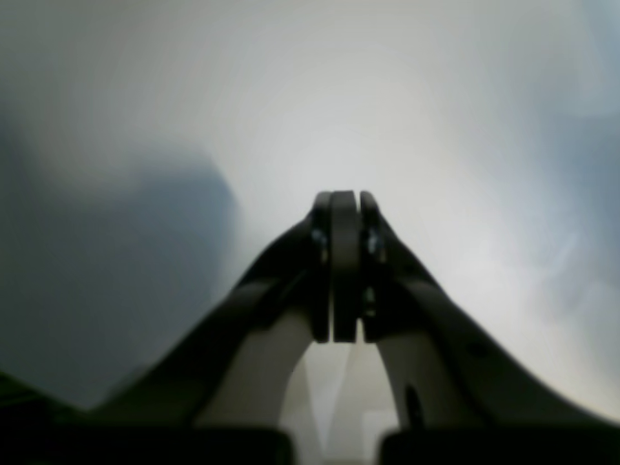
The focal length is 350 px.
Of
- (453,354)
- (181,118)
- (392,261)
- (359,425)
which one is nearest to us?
(453,354)

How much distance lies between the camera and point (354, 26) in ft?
0.69

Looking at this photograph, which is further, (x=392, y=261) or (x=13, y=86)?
(x=13, y=86)

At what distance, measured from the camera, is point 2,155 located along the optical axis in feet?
0.79

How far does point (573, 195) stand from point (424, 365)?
0.15 meters

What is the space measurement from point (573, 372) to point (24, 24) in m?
0.40

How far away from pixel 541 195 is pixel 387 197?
75 mm

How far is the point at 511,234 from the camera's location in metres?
0.16

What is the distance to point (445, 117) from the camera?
0.18 m

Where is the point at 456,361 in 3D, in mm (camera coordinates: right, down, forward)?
(25, 22, 57)

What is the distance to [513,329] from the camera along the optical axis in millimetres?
152

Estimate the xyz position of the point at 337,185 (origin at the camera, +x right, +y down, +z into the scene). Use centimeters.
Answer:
(1.5, -2.5, 18.7)

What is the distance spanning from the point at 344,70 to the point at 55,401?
237 millimetres

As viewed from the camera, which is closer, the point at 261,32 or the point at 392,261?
the point at 392,261

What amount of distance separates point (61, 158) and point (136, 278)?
0.324 feet

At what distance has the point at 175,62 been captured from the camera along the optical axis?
23.2 cm

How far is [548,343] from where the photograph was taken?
147mm

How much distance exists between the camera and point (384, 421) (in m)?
0.15

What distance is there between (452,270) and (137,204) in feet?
0.58

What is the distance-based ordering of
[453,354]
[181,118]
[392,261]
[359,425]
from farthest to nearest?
[181,118], [359,425], [392,261], [453,354]

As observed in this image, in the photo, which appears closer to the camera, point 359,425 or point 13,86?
point 359,425

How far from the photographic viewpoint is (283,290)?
0.257 ft

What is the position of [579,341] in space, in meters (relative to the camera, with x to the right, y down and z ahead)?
(0.121, 0.049, 0.145)
